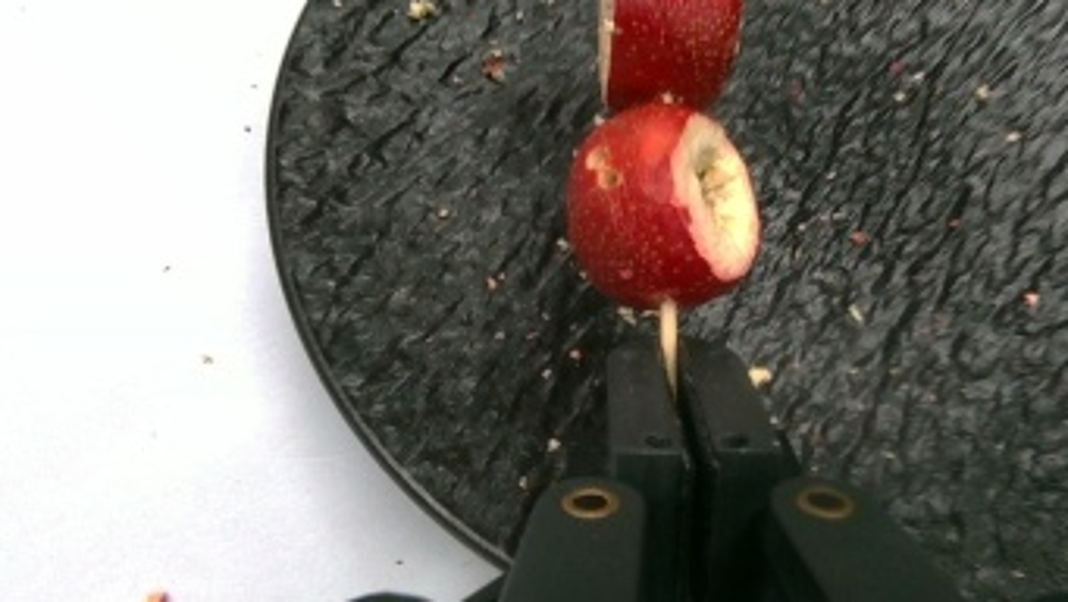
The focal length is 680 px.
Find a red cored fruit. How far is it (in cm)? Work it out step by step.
Pixel: (659, 195)
Edges: (637, 107), (681, 305)
Apparent size = sqrt((681 - 637)**2 + (305 - 107)**2) = 203 px
Physical size ~ 2.7 cm
Depth = focal length * physical size / apparent size = 680 * 2.7 / 203 = 9.0 cm
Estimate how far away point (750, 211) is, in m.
0.09
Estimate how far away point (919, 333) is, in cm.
14.6
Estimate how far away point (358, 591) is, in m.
0.13
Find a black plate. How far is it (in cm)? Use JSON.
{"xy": [966, 117], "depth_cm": 16.5}
